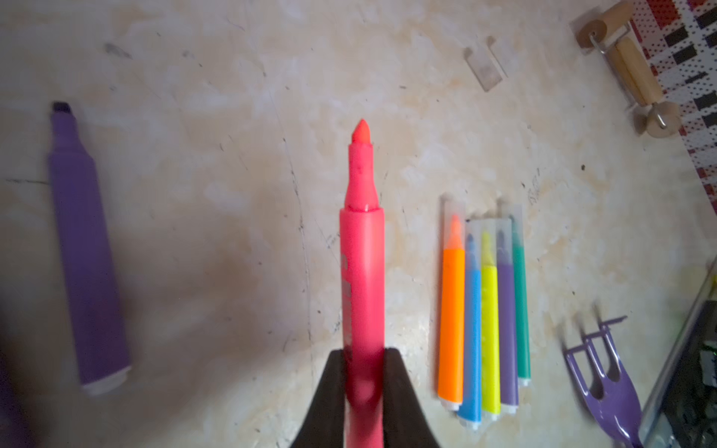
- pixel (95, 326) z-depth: 0.11m
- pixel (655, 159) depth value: 0.36m
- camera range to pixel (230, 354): 0.13m
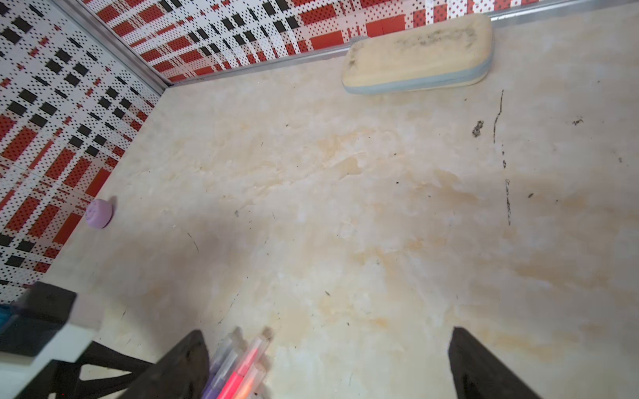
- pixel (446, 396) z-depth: 0.19m
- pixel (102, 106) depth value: 0.66m
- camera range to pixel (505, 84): 0.28m
